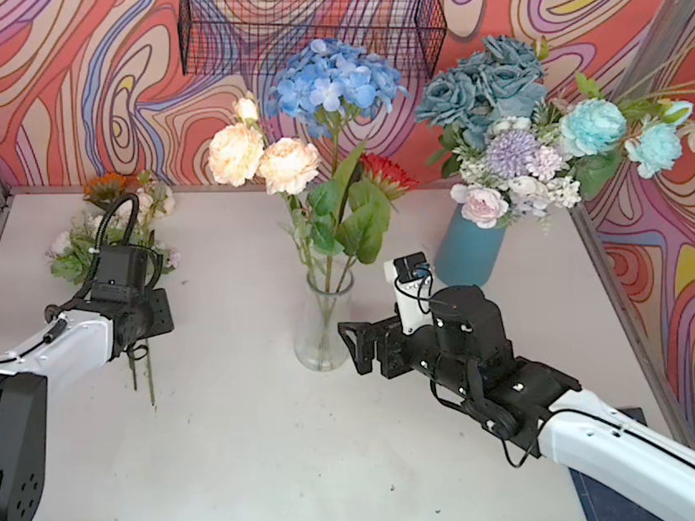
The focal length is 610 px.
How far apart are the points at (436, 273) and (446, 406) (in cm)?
45.7
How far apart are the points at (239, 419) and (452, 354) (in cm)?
39.7
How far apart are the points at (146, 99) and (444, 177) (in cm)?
56.2
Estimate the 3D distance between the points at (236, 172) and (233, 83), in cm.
44.5
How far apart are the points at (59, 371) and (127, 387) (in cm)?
40.5
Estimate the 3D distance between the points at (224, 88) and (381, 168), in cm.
44.7
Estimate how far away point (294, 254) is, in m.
0.817
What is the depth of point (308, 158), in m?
0.727
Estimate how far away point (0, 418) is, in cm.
47.7
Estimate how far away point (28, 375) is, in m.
0.497
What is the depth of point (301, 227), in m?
0.785
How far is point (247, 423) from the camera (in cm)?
92.3
